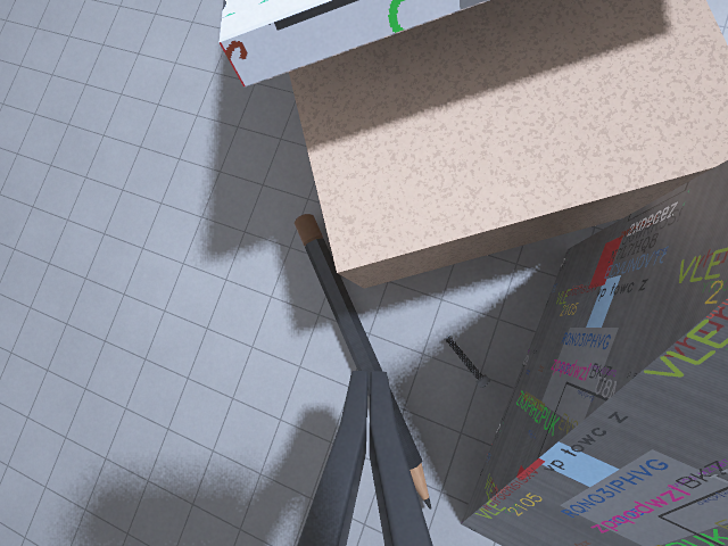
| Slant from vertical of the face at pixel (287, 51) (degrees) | 24 |
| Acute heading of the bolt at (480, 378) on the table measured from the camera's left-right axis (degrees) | 52 |
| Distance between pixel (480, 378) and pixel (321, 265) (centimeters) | 7.5 |
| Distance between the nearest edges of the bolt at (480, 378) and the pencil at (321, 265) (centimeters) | 2.7 |
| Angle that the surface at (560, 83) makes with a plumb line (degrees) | 90 |
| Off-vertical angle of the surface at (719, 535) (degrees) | 42 |
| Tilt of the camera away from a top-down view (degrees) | 12 |
